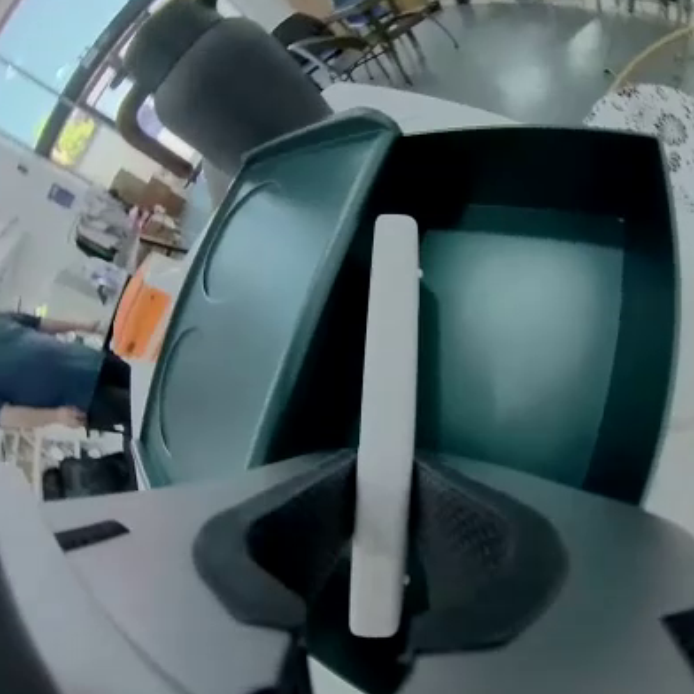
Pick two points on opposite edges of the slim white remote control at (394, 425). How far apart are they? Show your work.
Actual size: about 2.0 cm
Opposite edges: (360, 424), (415, 427)
Size in the image = sqrt((415 - 360)^2 + (427 - 424)^2) = 55 px
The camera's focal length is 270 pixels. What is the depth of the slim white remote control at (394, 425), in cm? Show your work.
Depth = focal length * actual size / size in the image = 270 * 2.0 / 55 = 9.8 cm
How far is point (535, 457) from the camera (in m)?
0.101
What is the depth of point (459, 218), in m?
0.149
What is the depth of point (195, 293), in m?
0.160
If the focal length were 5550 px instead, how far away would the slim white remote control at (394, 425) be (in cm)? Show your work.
Depth = focal length * actual size / size in the image = 5550 * 2.0 / 55 = 201.8 cm
